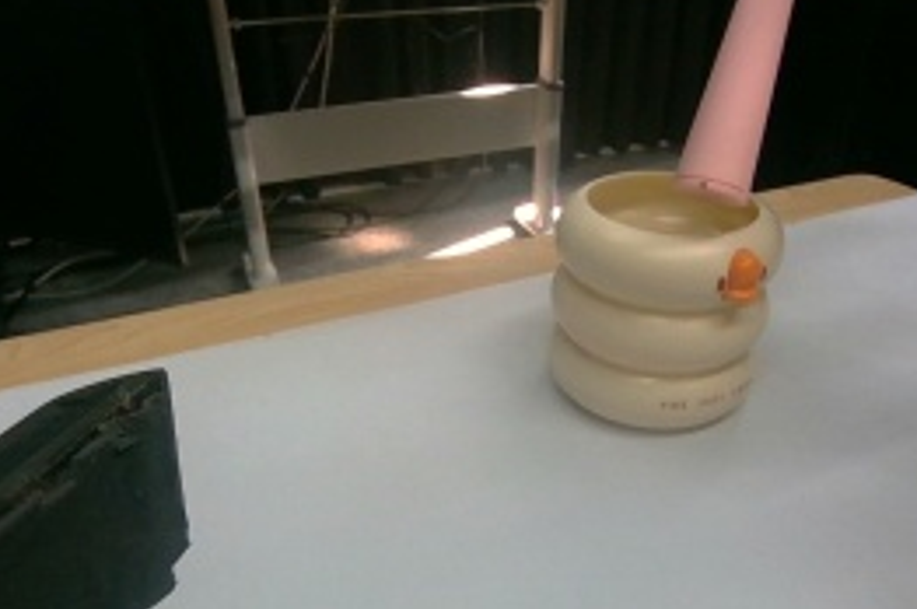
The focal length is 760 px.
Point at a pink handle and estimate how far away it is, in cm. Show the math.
Position in the image: (743, 68)
Edges: (716, 63), (774, 77)
Span in the image = sqrt((774 - 716)^2 + (77 - 63)^2) = 60 px
Physical span ≈ 2.3 cm
Depth = focal length * physical span / span in the image = 760 * 2.3 / 60 = 29.1 cm
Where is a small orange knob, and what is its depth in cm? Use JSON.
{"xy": [743, 274], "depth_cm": 30.6}
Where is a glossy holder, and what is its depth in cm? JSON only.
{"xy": [663, 306], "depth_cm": 31.9}
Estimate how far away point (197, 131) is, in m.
1.79
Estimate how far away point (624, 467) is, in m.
0.34
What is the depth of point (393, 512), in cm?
31.6
